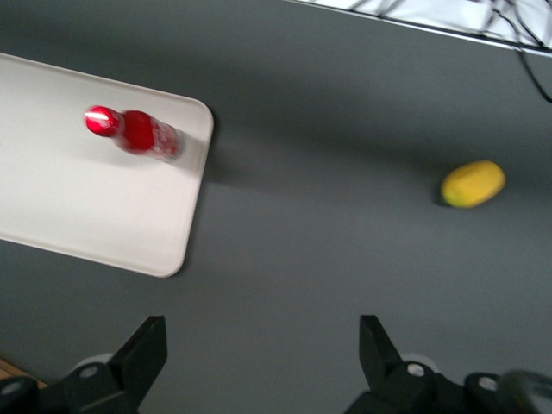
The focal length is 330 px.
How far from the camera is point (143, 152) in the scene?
392mm

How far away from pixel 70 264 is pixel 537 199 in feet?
2.36

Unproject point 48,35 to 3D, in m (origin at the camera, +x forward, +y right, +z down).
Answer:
(0.485, -0.341, -0.253)

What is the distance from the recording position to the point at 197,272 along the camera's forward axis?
505mm

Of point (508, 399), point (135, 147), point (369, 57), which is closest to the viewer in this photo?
point (508, 399)

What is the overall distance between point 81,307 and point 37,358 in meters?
0.11

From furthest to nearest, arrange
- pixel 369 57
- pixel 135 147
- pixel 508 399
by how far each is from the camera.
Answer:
pixel 369 57
pixel 135 147
pixel 508 399

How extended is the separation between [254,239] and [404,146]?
0.27 meters

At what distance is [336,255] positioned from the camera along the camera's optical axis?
0.50 m

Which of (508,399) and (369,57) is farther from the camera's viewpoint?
(369,57)

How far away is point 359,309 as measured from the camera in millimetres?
509

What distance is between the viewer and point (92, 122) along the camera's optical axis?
316 millimetres

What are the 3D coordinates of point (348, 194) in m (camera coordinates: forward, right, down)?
(0.499, 0.102, -0.019)

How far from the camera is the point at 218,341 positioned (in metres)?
0.51

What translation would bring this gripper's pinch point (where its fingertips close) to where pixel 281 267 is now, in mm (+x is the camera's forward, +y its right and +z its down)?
(350, 12, 38)

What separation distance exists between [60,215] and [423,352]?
596 millimetres

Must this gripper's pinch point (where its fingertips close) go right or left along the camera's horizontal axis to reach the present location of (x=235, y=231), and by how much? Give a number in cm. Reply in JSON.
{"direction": "left", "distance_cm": 5.7}

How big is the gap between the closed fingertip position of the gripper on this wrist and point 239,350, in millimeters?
398

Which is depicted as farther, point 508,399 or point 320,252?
point 320,252

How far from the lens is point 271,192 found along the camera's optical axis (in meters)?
0.50

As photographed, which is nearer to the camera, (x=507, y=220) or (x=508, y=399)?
(x=508, y=399)

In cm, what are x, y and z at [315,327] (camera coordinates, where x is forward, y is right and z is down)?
(51.0, 5.4, 18.5)

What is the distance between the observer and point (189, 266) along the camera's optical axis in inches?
19.85

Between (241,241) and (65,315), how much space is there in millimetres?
296

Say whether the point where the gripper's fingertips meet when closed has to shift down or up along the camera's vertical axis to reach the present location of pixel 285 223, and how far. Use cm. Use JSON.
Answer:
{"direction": "up", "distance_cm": 2.9}

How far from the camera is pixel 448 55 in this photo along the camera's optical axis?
48.9 centimetres

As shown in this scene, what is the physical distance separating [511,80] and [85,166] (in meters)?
0.65
